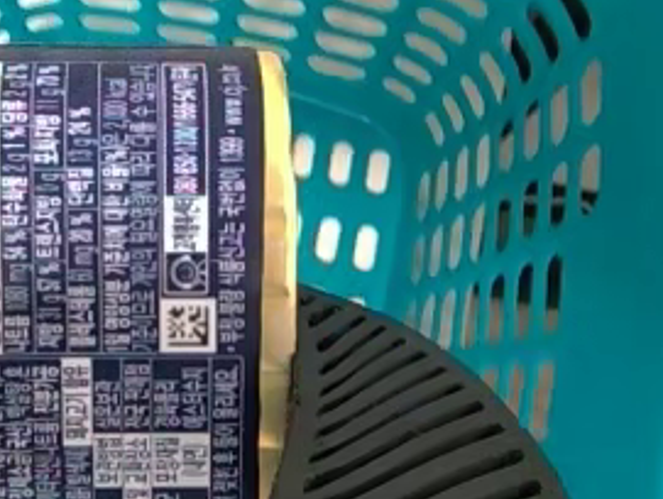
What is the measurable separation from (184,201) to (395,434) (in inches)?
1.44

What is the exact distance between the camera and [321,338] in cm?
12.0

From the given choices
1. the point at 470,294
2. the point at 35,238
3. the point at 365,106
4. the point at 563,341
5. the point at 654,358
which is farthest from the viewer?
the point at 365,106

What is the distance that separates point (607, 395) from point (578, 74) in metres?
0.107

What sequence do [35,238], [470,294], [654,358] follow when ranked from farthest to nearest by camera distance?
[470,294] → [654,358] → [35,238]

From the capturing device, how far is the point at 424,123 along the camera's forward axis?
434mm

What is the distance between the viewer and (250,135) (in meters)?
0.116

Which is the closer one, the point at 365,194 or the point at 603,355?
the point at 603,355

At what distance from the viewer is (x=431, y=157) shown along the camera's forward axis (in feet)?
1.420

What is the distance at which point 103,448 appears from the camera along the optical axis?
11.4 cm

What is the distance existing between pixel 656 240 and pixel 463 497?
185 millimetres

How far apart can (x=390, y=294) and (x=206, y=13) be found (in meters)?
0.148

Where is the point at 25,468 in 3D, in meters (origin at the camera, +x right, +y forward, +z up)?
(-0.037, 0.112, -0.027)

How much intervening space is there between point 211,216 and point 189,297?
0.033 feet

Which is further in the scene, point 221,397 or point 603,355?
point 603,355

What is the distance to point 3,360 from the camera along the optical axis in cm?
11.0

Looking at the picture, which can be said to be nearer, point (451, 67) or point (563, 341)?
point (563, 341)

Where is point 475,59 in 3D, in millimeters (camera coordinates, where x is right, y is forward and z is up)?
(54, 384, 72)

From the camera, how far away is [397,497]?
94 mm

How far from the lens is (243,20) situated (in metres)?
0.410

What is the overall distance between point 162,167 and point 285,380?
0.030 meters

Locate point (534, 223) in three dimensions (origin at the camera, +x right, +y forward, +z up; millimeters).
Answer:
(65, 331, 8)

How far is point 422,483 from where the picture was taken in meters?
0.097
